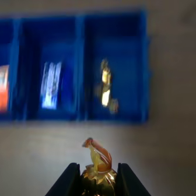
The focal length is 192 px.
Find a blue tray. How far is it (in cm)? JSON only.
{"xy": [51, 112], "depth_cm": 33.2}
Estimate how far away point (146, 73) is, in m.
0.260
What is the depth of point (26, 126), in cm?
34.8
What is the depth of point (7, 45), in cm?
37.1
